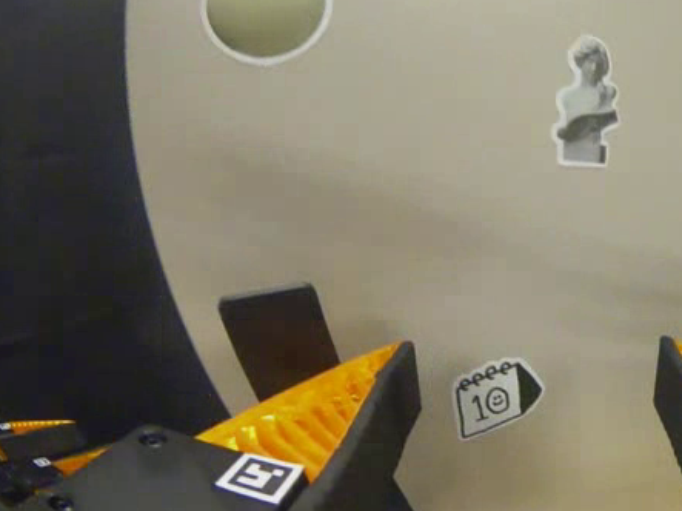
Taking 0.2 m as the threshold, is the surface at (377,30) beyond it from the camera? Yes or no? no
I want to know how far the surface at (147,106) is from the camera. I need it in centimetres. roughly 14.8 cm
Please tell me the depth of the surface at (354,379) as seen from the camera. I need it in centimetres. roughly 14.0 cm
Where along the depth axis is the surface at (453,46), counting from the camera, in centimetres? roughly 16.1 cm
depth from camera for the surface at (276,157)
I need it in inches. roughly 6.3 in
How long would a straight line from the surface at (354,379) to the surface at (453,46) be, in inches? roughly 5.2 in
